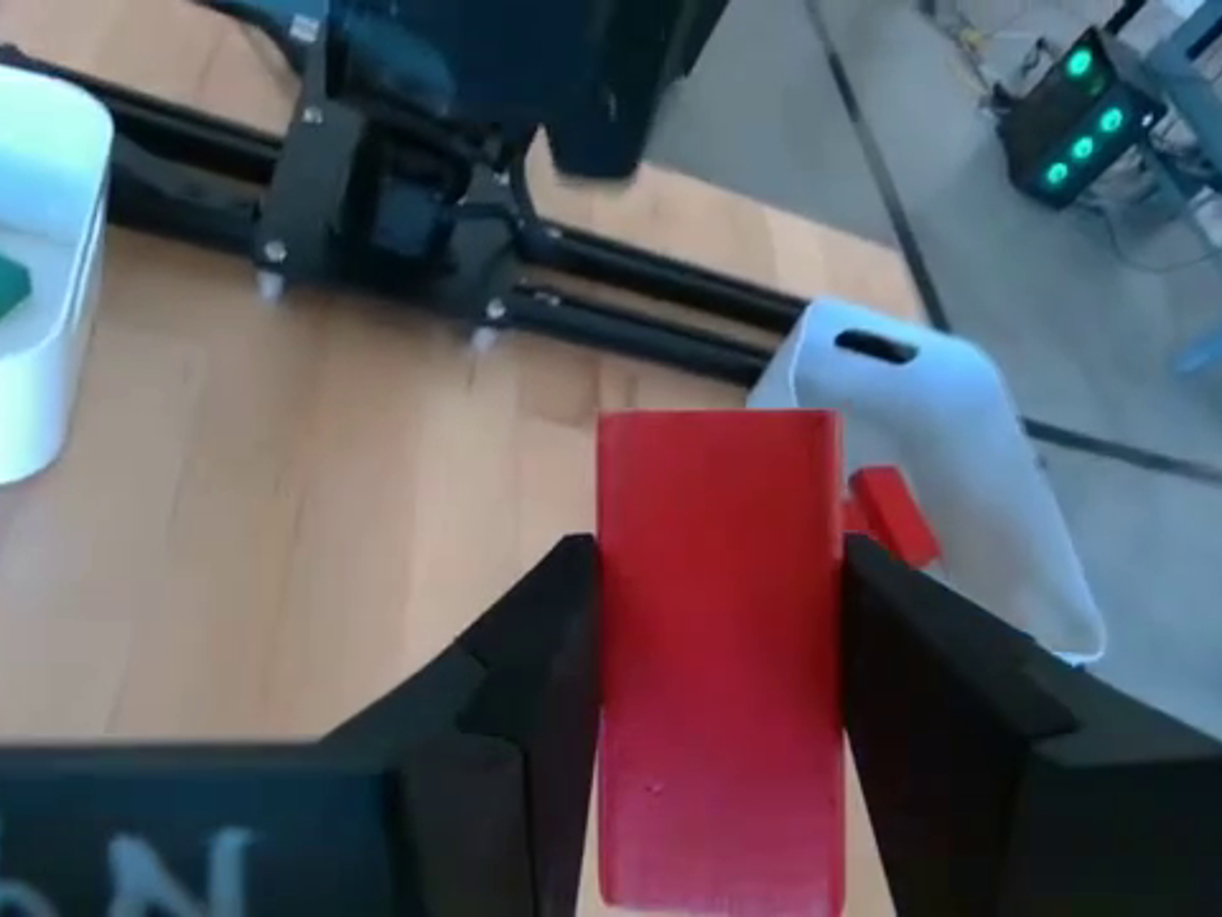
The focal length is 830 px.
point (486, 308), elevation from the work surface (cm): 2
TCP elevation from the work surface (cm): 24
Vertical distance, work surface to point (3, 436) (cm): 3
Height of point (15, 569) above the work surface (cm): 0
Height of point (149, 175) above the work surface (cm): 2
